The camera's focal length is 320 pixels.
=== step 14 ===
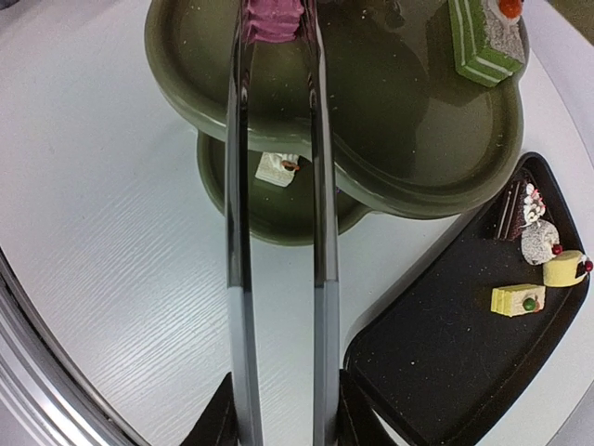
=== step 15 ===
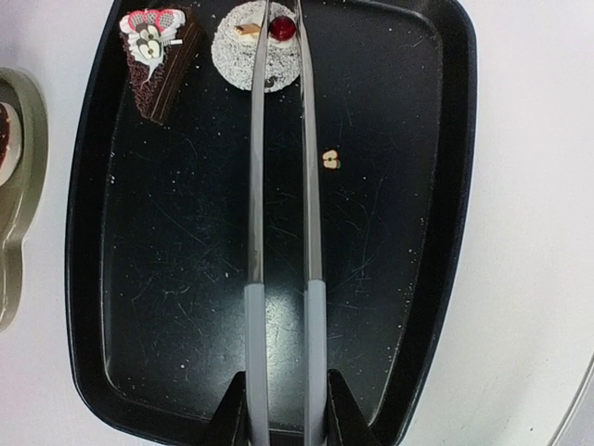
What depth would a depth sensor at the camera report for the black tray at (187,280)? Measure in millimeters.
It's about 194 millimetres away.

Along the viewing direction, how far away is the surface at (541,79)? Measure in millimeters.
Somewhere near 182 millimetres.

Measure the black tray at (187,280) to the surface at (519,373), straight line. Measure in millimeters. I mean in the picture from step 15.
It's about 272 millimetres.

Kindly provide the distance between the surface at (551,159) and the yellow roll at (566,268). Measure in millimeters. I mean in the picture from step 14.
Approximately 152 millimetres.

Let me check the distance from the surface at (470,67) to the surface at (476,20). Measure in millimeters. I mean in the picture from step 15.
67 millimetres or so.

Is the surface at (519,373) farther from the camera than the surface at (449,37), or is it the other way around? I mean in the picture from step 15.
The surface at (519,373) is more distant.

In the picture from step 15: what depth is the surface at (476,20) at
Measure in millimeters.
The depth is 179 millimetres.

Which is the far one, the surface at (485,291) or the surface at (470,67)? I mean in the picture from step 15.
The surface at (485,291), I'd say.

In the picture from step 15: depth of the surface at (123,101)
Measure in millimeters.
Its depth is about 185 millimetres.

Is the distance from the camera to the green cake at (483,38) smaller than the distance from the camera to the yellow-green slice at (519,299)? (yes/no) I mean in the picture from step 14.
Yes

